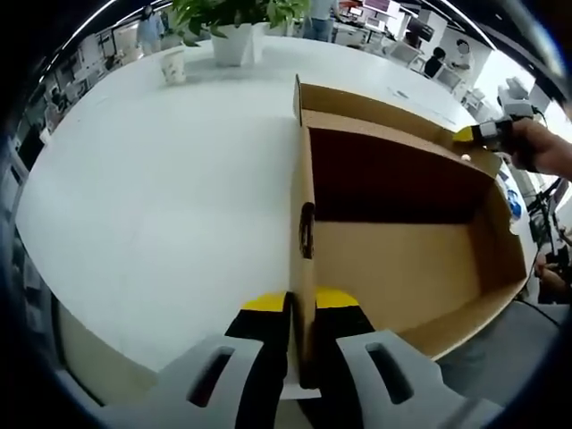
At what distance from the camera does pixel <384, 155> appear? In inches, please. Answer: 5.1in
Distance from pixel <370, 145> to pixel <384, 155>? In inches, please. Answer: 0.6in
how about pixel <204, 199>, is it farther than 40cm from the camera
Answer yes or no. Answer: no
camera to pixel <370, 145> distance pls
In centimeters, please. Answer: 12.5cm
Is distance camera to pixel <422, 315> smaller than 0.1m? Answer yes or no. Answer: no
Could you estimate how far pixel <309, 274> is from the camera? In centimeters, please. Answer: 8.6cm
